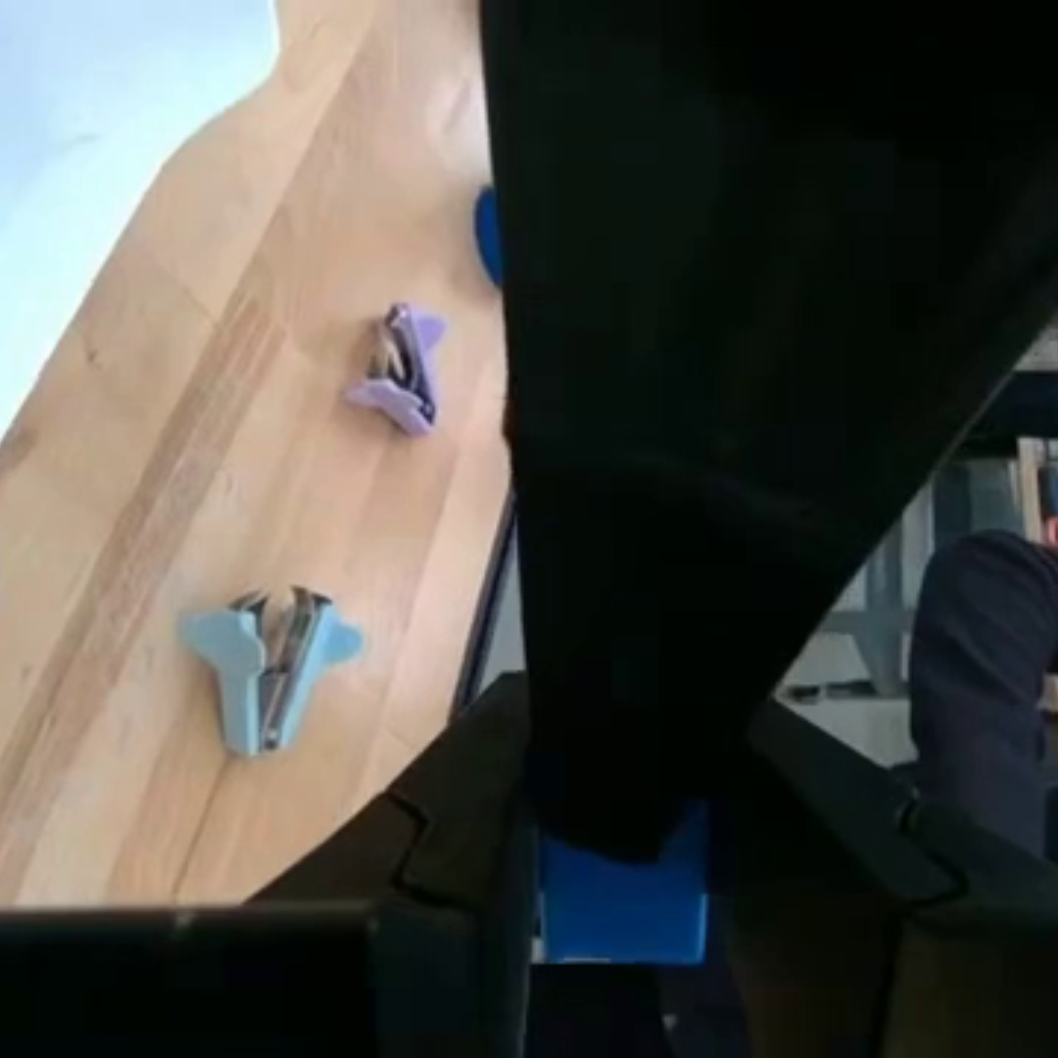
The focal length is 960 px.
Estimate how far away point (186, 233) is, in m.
0.317
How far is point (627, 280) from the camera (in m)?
0.060
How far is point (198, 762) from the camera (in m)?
0.303
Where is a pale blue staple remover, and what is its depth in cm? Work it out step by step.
Pixel: (265, 659)
Opposite edges: (222, 686), (356, 632)
Size in pixels = sqrt((356 - 222)^2 + (686 - 632)^2) = 144 px
Actual size: about 4.8 cm
Depth = focal length * actual size / size in pixels = 960 * 4.8 / 144 = 32.0 cm
